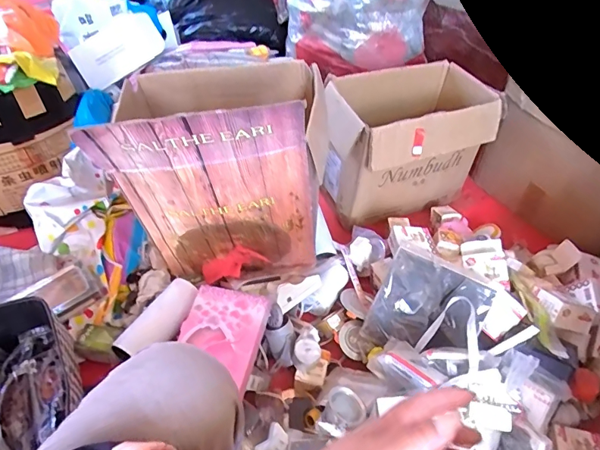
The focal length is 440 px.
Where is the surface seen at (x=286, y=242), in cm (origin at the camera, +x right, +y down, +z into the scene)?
(-2.6, 3.5, 84.8)

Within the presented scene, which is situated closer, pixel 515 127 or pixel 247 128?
pixel 247 128

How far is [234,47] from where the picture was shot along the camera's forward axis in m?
1.204

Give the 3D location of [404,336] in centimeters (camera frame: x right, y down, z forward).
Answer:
(19.9, 21.3, 83.2)

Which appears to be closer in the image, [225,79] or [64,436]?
[64,436]

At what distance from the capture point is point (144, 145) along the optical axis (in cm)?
58.2

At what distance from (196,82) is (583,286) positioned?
0.857 meters

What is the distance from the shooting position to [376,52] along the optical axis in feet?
4.185

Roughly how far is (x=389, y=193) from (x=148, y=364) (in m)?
0.811

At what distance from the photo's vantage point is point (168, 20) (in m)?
1.429

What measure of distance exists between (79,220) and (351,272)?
0.659m

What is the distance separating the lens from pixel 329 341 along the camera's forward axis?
35.43 inches

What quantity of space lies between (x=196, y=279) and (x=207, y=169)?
363 millimetres

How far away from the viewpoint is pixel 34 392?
692 mm

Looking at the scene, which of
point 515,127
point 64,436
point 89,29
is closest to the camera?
point 64,436

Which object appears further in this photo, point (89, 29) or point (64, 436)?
point (89, 29)

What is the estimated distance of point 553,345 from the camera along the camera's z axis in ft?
2.535

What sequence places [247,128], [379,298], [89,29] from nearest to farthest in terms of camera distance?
1. [247,128]
2. [379,298]
3. [89,29]

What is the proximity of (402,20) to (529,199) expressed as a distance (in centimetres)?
60.7

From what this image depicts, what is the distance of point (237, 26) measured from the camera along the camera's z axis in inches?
57.87

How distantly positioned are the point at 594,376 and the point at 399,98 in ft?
2.501

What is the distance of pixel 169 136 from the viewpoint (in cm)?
57.6

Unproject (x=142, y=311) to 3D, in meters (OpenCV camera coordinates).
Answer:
(-0.313, 0.173, 0.868)
